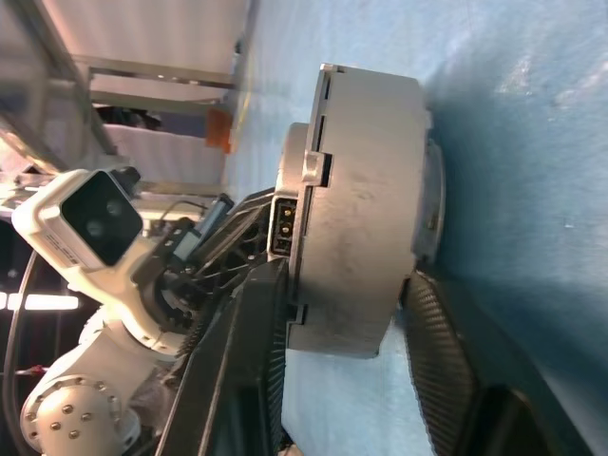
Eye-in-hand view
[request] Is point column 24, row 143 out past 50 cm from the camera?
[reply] yep
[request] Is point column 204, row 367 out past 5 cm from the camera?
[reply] yep
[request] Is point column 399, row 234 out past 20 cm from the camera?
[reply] nope
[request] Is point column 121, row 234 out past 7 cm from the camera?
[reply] yep
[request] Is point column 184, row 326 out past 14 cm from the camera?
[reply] yep
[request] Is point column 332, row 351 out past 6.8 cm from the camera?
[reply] yep
